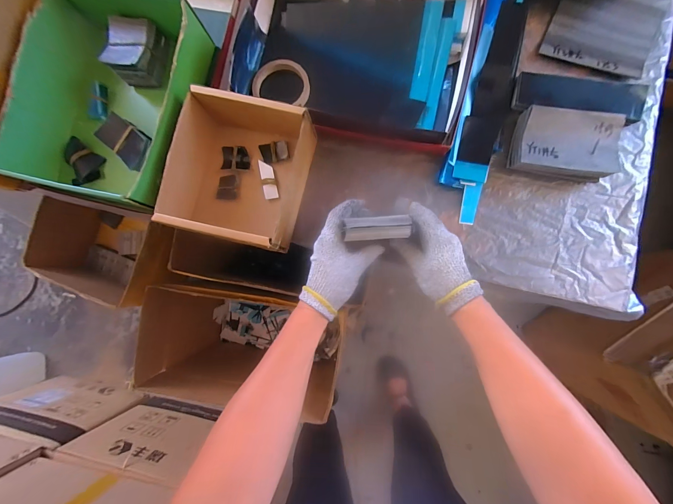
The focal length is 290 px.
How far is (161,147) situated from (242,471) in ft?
1.387

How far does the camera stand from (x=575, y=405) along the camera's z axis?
0.289m

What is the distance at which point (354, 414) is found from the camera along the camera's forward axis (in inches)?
47.77

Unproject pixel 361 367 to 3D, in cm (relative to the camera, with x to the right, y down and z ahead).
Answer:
(10.5, 48.0, 122.6)

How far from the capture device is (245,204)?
0.484 meters

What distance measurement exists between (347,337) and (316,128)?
36.65 inches

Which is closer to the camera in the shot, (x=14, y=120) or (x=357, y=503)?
(x=14, y=120)

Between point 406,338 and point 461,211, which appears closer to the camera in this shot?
point 461,211

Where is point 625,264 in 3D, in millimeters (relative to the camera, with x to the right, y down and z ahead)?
(414, 17, 425)

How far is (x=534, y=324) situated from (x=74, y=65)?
148.4cm

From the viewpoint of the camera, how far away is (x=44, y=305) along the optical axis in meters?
1.380

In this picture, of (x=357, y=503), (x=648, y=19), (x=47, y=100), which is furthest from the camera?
(x=357, y=503)

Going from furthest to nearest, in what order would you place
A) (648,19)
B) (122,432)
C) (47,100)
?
(122,432) > (47,100) > (648,19)

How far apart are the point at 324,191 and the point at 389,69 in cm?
22.0

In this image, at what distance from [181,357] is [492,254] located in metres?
0.954

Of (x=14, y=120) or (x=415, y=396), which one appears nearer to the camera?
(x=14, y=120)

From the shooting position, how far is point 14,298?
1442mm

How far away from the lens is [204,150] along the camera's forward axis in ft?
1.531

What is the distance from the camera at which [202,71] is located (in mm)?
491

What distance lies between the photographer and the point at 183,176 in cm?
44.5

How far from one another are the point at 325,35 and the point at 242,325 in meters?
1.017

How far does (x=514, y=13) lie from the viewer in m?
0.458

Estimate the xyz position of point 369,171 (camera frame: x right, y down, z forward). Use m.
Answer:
(0.054, -0.132, 0.479)
